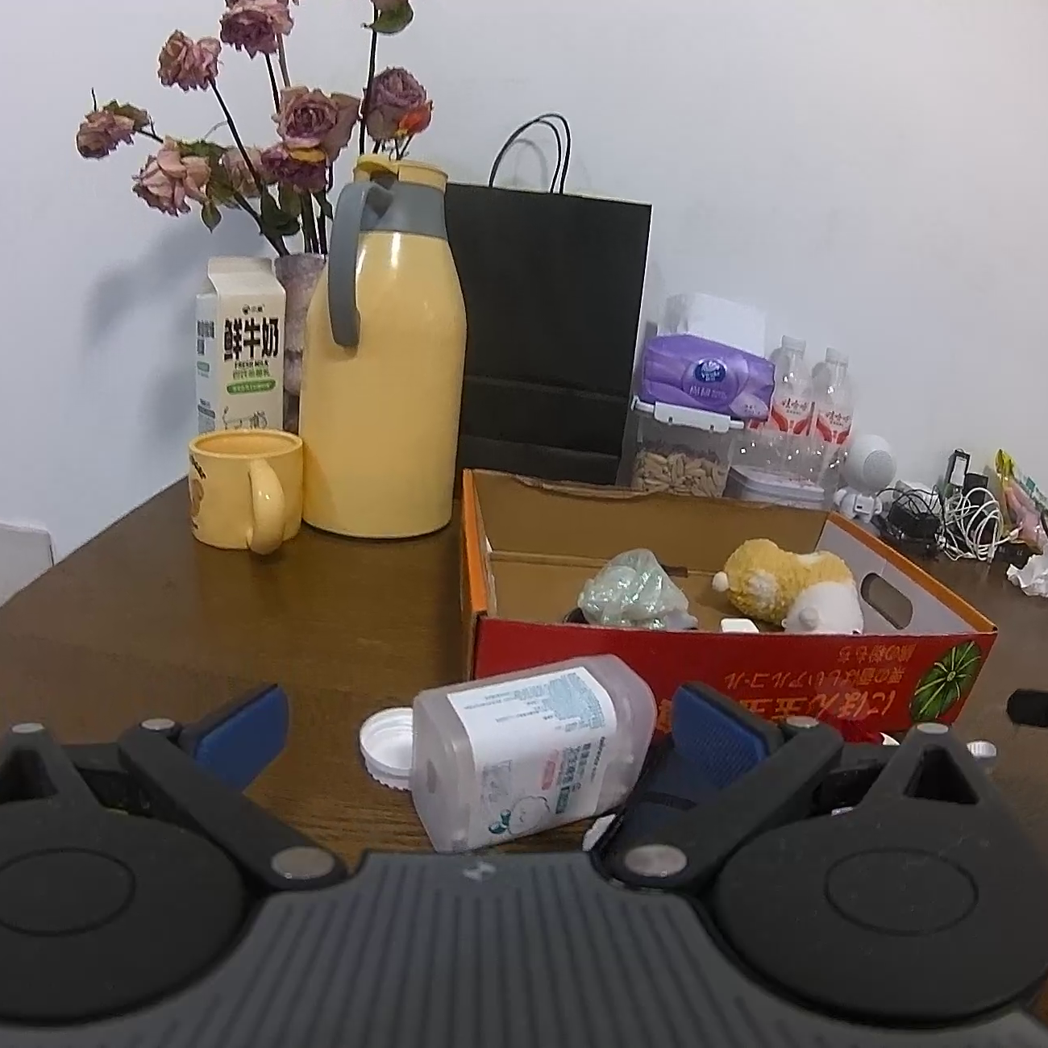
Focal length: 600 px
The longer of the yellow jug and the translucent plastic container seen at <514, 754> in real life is the yellow jug.
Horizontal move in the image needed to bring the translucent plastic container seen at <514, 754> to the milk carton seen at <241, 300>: left.
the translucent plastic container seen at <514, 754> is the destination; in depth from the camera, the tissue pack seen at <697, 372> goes closer
